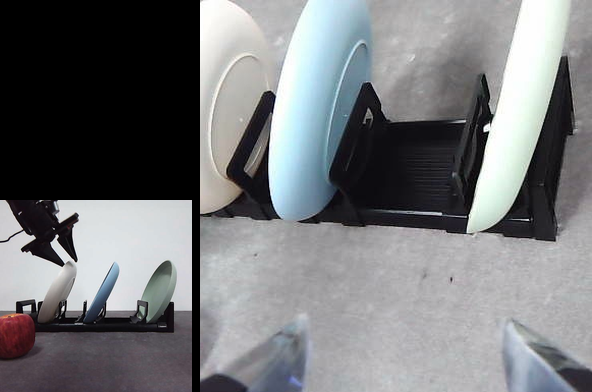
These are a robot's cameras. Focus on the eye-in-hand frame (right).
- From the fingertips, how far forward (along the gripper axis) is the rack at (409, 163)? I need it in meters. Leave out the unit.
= 0.337
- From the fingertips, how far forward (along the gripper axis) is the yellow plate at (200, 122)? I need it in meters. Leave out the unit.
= 0.280
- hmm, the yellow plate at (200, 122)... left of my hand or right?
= left
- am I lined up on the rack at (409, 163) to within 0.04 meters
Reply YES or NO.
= YES
